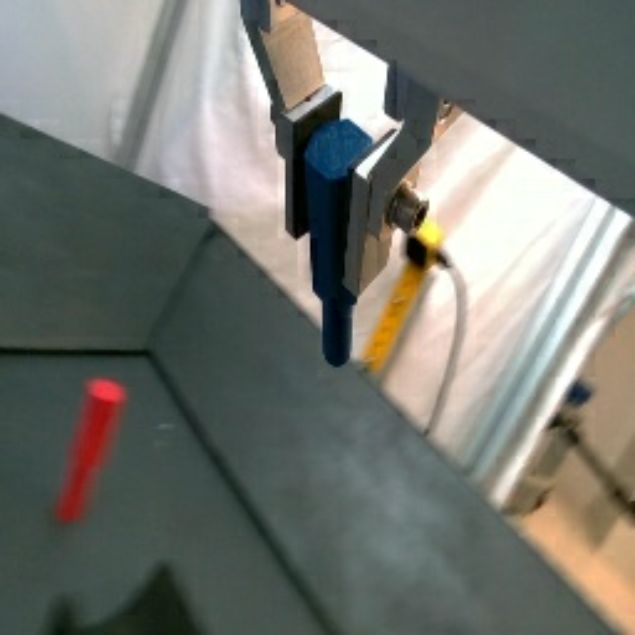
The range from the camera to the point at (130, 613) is 12 in.
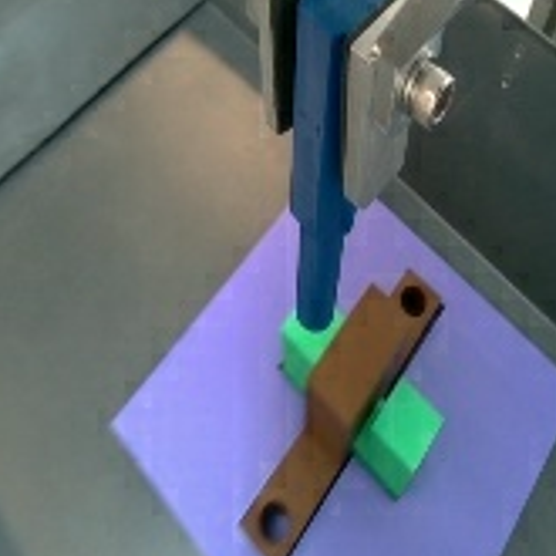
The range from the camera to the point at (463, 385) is 14 in.
